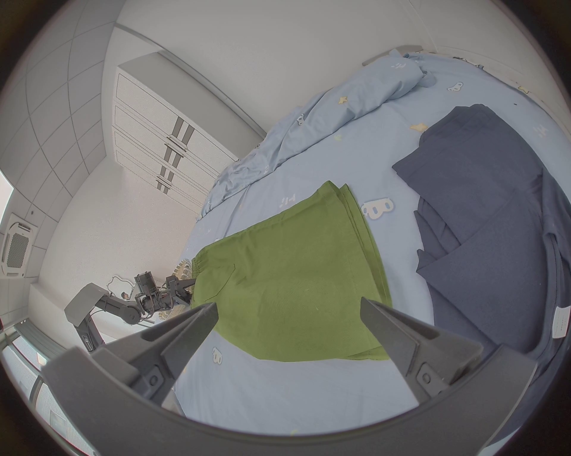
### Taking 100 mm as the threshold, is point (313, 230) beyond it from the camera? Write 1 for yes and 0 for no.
1

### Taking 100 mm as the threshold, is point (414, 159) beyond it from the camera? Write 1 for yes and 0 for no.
1

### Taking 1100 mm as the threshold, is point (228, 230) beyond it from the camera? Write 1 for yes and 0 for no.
0

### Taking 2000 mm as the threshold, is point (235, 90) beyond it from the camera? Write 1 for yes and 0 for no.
0

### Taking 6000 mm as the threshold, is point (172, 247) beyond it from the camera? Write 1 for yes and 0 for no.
0

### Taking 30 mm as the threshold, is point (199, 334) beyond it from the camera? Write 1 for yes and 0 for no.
1

